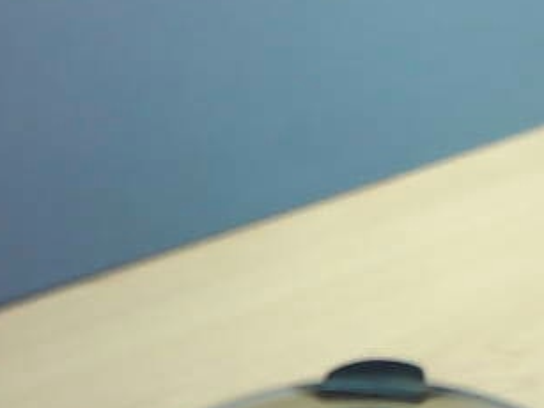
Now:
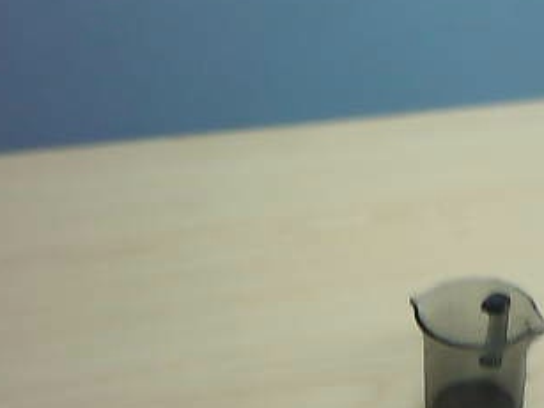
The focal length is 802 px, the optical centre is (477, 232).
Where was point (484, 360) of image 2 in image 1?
out of view
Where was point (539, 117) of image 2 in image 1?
out of view
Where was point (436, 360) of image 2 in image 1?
out of view
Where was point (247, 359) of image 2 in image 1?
out of view
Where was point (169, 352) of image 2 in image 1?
out of view
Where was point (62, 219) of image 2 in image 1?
out of view
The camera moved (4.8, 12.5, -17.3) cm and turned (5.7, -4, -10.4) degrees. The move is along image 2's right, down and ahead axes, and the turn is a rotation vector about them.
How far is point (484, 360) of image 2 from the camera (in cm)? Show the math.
Same point in image 1: out of view, so can't triangulate
Depth by eye: about 36.6 cm
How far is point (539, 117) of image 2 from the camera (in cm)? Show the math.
Same point in image 1: out of view, so can't triangulate
Depth by eye: about 76.7 cm
